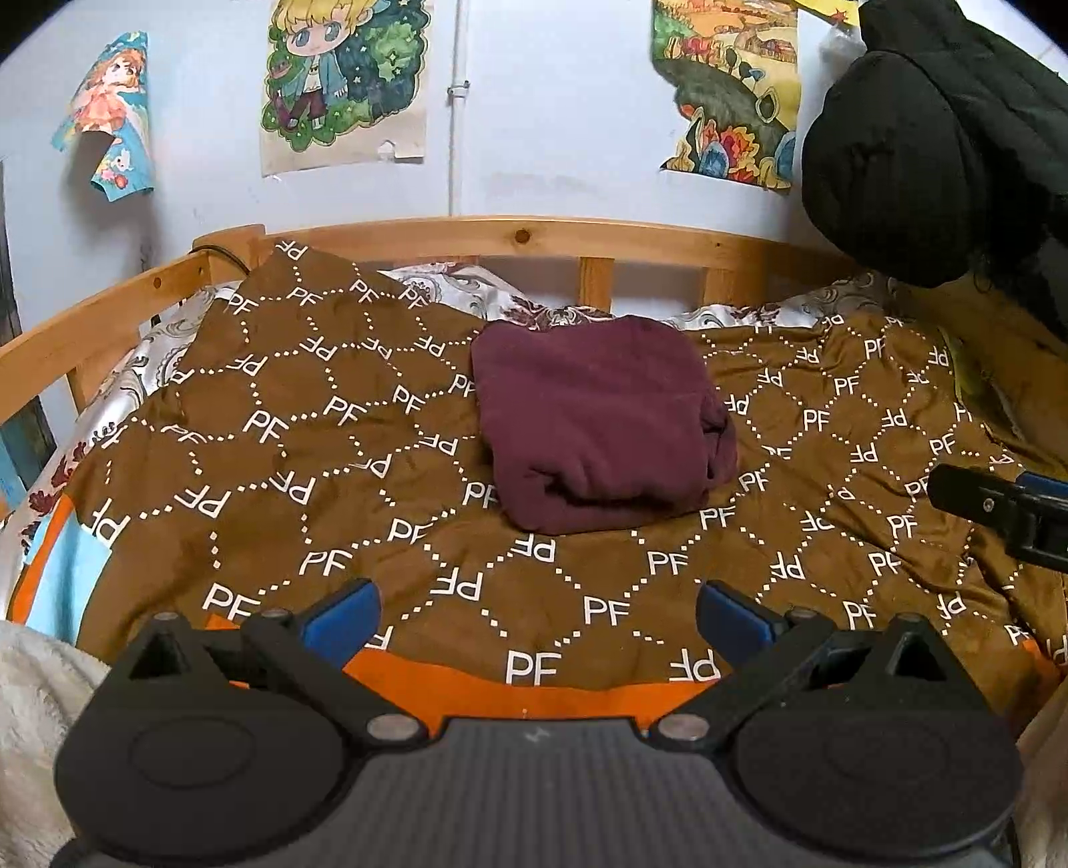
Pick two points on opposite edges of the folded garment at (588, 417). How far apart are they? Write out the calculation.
Actual size: about 20.2 cm
Opposite edges: (479, 427), (725, 405)
Apparent size = sqrt((725 - 479)^2 + (427 - 405)^2) = 247 px
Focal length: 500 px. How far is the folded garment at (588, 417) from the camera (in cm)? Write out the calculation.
Distance = focal length * actual size / apparent size = 500 * 20.2 / 247 = 40.9 cm
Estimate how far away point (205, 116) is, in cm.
48.1
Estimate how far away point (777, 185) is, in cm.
64.1
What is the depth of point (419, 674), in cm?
25.1
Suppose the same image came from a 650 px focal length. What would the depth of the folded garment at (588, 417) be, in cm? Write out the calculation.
Distance = focal length * actual size / apparent size = 650 * 20.2 / 247 = 53.2 cm
